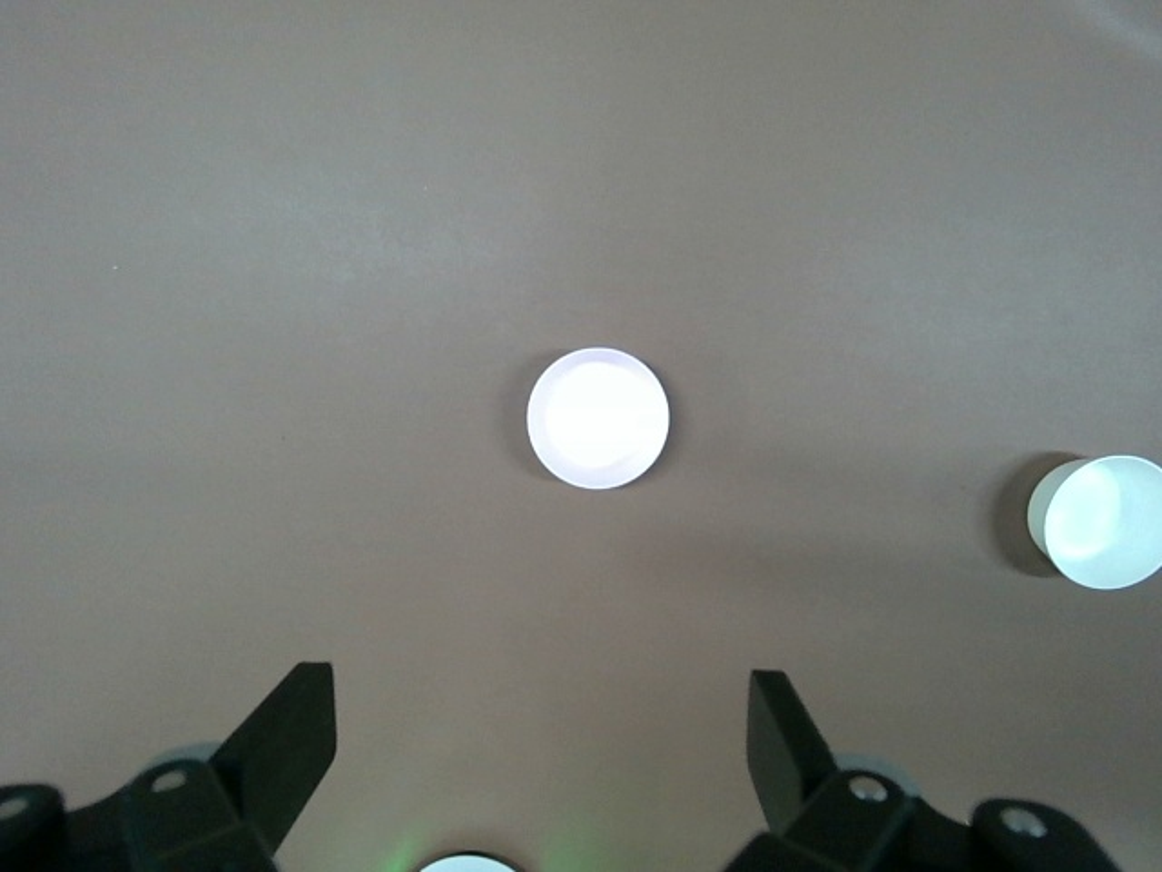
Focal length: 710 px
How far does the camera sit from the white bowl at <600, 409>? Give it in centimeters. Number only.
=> 63.7
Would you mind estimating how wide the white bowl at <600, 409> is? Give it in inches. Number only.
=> 4.9
